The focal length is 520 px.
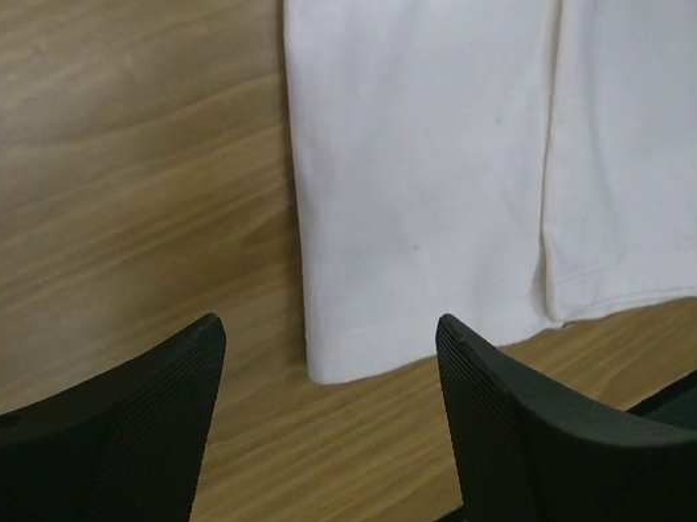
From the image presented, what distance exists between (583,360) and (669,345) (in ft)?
0.198

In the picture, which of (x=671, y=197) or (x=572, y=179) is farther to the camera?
(x=671, y=197)

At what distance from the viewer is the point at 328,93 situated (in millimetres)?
198

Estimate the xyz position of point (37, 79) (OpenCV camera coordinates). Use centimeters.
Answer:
(-10.2, -6.0, 16.8)

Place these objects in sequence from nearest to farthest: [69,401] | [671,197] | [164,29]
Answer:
1. [69,401]
2. [164,29]
3. [671,197]

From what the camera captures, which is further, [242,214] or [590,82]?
[590,82]

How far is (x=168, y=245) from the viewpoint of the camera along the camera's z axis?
19.5 centimetres

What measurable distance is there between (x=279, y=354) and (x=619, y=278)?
176 mm

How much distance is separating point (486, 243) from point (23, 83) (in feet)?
0.618

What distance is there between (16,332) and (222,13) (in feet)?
0.447

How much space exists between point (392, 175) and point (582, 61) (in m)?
0.102

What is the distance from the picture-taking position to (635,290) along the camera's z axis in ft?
0.885

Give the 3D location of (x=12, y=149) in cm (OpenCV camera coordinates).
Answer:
(-11.2, -3.7, 17.1)

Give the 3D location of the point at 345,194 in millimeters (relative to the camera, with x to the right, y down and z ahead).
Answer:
(-1, -27, 211)

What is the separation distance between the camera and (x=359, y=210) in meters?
0.214

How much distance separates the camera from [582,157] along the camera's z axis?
0.238 metres

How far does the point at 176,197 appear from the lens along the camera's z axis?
0.628ft

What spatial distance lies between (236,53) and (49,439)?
0.507ft

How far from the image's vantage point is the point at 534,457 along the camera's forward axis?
7.1cm

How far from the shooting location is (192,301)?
8.00 inches

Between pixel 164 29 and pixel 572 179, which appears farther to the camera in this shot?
pixel 572 179

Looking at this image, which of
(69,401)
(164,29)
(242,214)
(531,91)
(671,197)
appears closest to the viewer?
(69,401)

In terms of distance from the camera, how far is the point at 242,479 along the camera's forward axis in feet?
0.756
